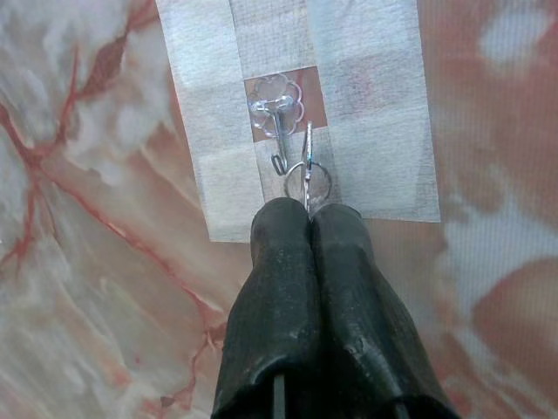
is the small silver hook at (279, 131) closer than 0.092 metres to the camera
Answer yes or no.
No.

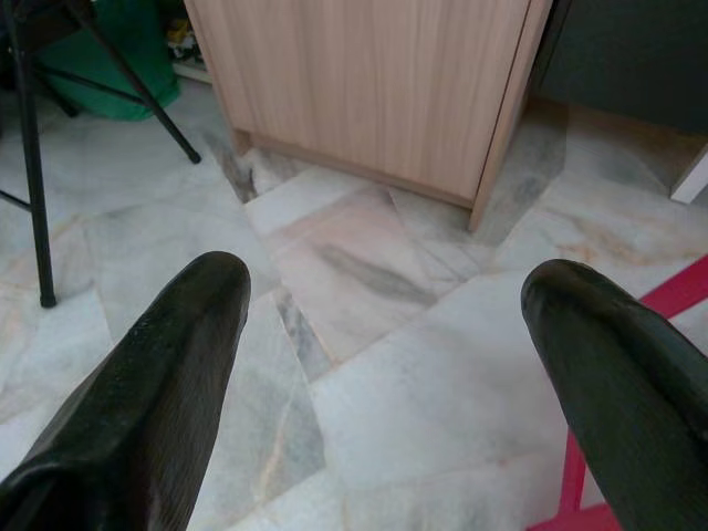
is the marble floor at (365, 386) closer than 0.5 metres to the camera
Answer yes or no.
No.

